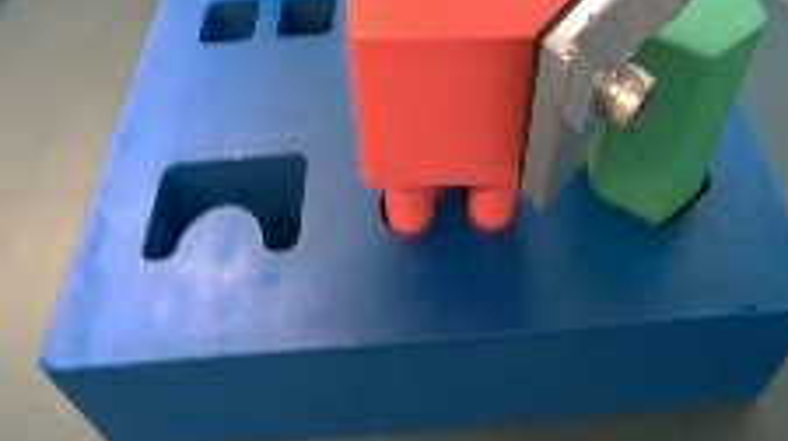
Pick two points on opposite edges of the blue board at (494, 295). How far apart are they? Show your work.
Real span ≈ 23.6 cm
Opposite edges: (117, 135), (746, 402)
Span in the image = sqrt((746 - 117)^2 + (402 - 135)^2) = 683 px
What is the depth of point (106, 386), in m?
0.163
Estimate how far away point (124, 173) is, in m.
0.190
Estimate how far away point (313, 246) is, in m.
0.171
